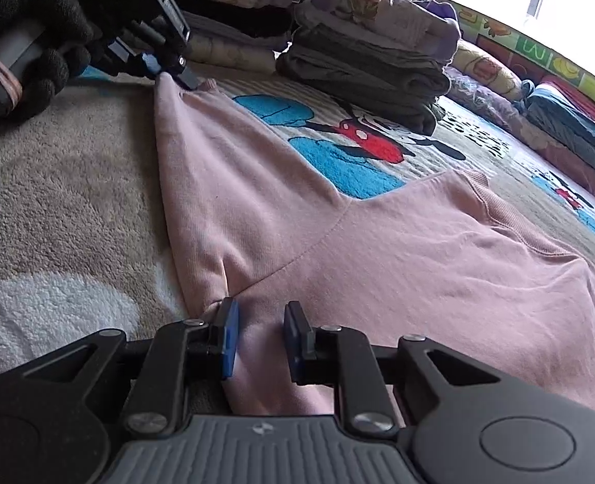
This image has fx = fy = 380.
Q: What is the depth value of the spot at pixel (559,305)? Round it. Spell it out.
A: Twenty-three centimetres.
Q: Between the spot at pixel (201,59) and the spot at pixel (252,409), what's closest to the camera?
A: The spot at pixel (252,409).
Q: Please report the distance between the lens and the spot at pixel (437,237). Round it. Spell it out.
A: Twenty-five centimetres.
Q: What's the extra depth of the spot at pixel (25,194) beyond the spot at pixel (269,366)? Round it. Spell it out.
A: Three centimetres.
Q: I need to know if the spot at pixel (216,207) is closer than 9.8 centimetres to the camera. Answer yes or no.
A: No.
